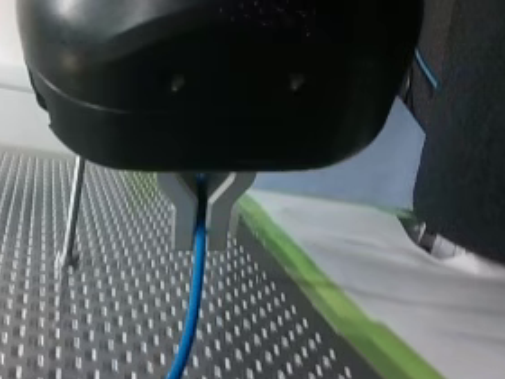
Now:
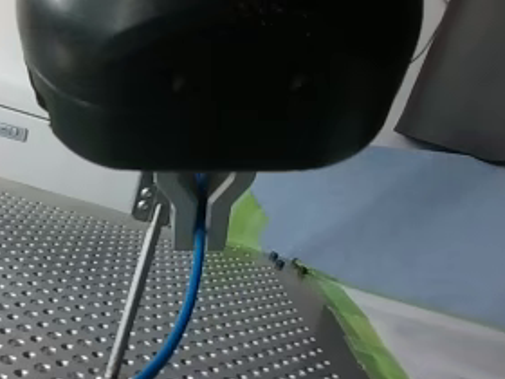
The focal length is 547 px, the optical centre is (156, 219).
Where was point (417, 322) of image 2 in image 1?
[302, 205]
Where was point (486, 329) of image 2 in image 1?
[359, 206]
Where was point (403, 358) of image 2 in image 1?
[289, 227]
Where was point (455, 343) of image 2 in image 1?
[332, 216]
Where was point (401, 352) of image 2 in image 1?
[288, 224]
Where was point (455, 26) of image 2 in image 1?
out of view
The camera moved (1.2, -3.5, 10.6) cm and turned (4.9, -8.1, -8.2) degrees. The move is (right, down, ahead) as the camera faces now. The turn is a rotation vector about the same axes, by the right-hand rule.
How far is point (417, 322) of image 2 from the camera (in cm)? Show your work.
In image 1: (302, 205)
Lens distortion: small
Corrected for the turn = (302, 205) rotated by (-4.9, 8.1, 8.2) degrees = (386, 280)
Shift in y = 280 − 322 = -42 px
Pixels from centre = 280 − 219 = 61 px
Depth = (focal length × move down − pixels from centre × move ahead) / shift = (547 × (-3.5) − 61 × 10.6) / (-42) = (-1914.5 − 646.6) / (-42) = -2561.1 / (-42) = 61.0 cm
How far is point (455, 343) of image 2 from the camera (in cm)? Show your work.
In image 1: (332, 216)
Lens distortion: small
Corrected for the turn = (332, 216) rotated by (-4.9, 8.1, 8.2) degrees = (418, 297)
Shift in y = 297 − 343 = -46 px
Pixels from centre = 297 − 219 = 78 px
Depth = (focal length × move down − pixels from centre × move ahead) / shift = (547 × (-3.5) − 78 × 10.6) / (-46) = (-1914.5 − 826.8) / (-46) = -2741.3 / (-46) = 59.6 cm
